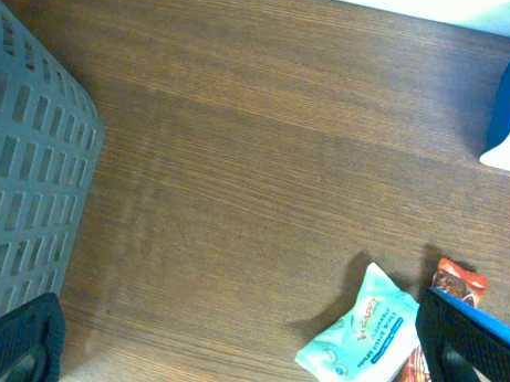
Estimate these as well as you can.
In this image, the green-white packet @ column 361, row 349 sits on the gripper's right.
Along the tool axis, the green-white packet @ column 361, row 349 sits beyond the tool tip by 17cm.
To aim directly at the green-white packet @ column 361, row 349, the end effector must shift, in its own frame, down.
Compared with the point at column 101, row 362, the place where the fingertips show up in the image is higher.
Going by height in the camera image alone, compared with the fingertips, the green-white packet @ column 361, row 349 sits lower.
